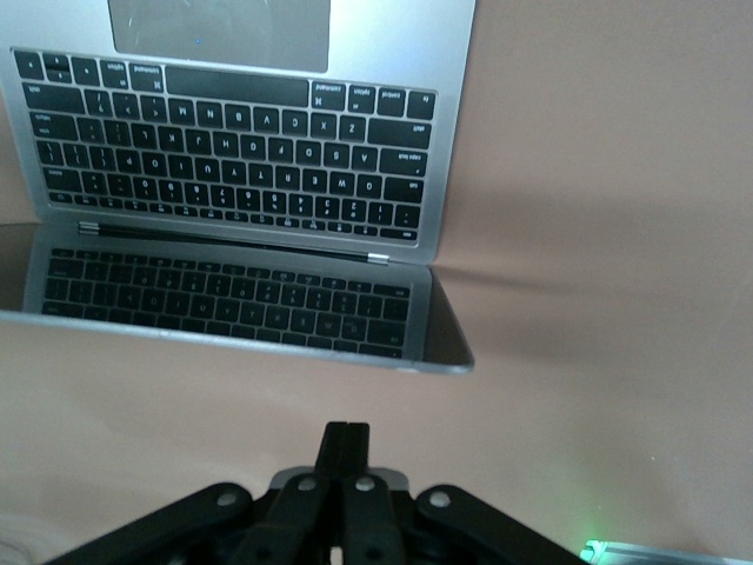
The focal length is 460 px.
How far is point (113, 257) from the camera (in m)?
0.31
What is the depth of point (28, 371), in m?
0.42
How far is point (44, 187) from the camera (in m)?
0.33
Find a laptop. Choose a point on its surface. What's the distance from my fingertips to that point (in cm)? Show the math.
Where the fingertips would meet: pixel (349, 450), depth ≈ 16.4 cm
Laptop: pixel (237, 159), depth ≈ 31.2 cm
Forward = object depth - fingertip depth = 31.2 - 16.4 = 14.8 cm
Right of the fingertips ≈ -8.7 cm
Down from the fingertips ≈ -14.6 cm
Distance = sqrt(forward^2 + right^2 + down^2) = sqrt(14.8^2 + (-8.7)^2 + (-14.6)^2) = 22.5 cm
